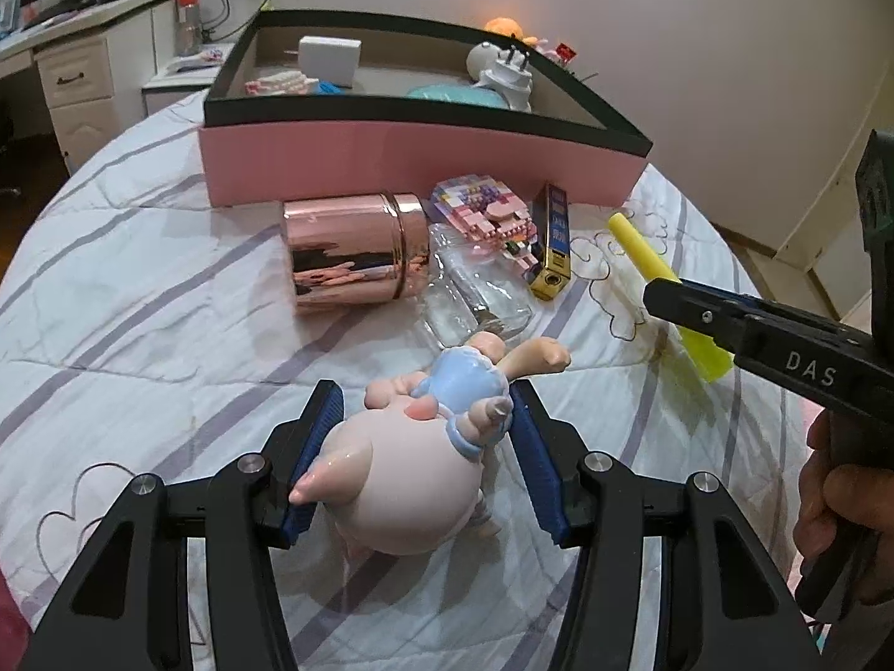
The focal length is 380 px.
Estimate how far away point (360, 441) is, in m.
0.084
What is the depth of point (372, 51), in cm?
33.2
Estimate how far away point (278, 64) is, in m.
0.306
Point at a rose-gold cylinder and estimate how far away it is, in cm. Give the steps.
Pixel: (359, 249)
Opposite edges: (289, 255), (428, 244)
Apparent size = √((428 − 289)² + (255 − 244)²) = 139 px
True size ≈ 5.0 cm
Distance = focal length × true size / apparent size = 380 × 5.0 / 139 = 13.7 cm
